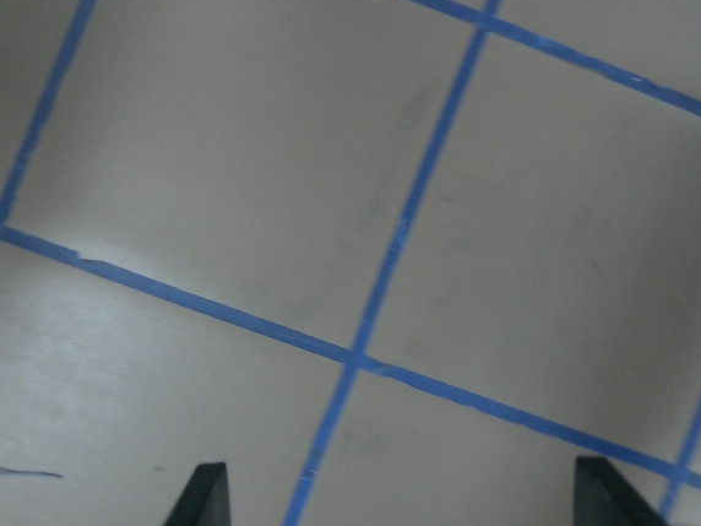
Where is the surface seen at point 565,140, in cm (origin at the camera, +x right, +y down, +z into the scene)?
(14.3, -8.2, 38.0)

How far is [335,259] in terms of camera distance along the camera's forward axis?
374 millimetres

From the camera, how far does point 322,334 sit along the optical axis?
1.227 ft

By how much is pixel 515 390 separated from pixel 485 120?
7.12 inches

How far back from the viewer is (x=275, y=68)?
37.1cm

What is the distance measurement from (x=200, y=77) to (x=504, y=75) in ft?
0.65

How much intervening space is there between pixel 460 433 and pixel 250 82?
269 mm

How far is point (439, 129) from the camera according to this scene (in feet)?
1.23

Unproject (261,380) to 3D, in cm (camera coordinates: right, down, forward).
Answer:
(-5.8, 7.7, 37.2)

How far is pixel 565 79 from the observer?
1.243 ft

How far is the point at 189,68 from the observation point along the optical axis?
14.50 inches

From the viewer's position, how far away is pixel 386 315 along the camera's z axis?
376 mm

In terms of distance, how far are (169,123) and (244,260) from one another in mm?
100

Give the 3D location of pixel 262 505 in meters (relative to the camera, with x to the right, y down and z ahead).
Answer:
(-0.058, 0.160, 0.373)

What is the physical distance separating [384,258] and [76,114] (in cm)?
21.8

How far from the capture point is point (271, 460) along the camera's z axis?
1.225ft

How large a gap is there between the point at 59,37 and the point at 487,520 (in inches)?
16.62

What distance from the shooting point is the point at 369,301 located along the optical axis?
375 millimetres
